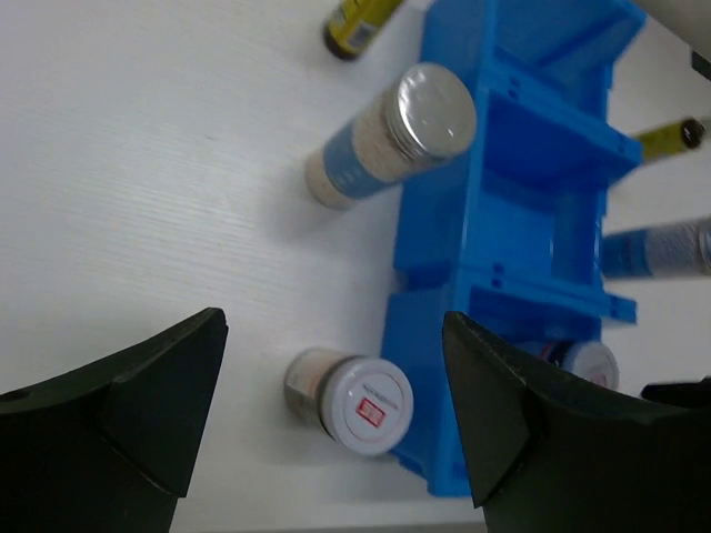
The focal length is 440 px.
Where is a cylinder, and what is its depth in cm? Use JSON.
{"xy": [420, 122], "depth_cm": 25.1}
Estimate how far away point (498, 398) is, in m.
0.09
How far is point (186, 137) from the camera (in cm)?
33.7
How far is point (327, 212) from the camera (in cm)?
38.3
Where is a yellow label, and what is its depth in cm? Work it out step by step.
Position in the image: (662, 141)
Edges: (658, 129), (666, 155)
Span in pixels = √((666 - 658)² + (155 - 129)²) = 27 px
Physical span ≈ 3.1 cm
Distance = focal length × physical span / span in pixels = 440 × 3.1 / 27 = 50.5 cm
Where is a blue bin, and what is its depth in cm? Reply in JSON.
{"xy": [497, 244], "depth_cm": 46.3}
